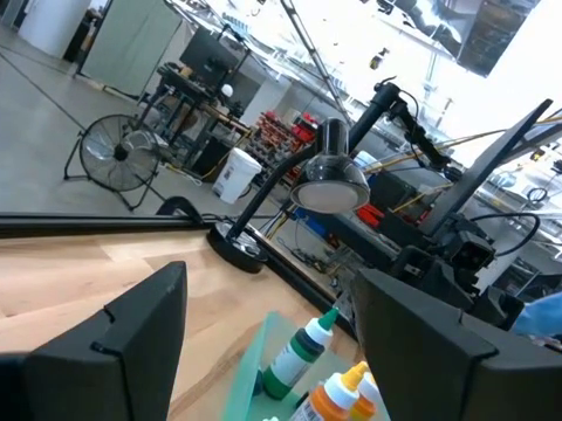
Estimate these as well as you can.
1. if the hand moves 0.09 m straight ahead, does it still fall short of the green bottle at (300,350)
Yes
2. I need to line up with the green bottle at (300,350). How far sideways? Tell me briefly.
Just about 0.052 m to the right.
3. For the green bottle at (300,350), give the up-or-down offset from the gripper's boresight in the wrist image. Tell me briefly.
You need 0.205 m down.
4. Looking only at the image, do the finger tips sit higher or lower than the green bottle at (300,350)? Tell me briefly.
The finger tips are higher in the image.
